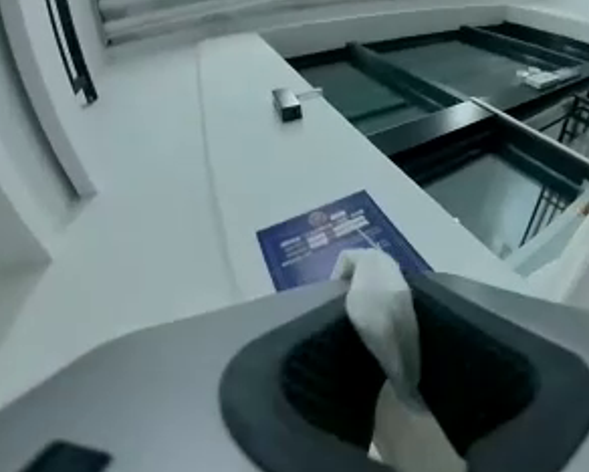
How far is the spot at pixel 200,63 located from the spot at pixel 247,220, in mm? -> around 1655 mm
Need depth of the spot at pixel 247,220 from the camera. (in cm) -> around 84.2 cm
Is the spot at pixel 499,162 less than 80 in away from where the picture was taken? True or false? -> true
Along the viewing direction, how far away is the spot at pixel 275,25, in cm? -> around 258.3 cm
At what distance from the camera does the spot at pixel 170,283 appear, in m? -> around 0.768 m
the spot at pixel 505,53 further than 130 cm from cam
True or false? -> true
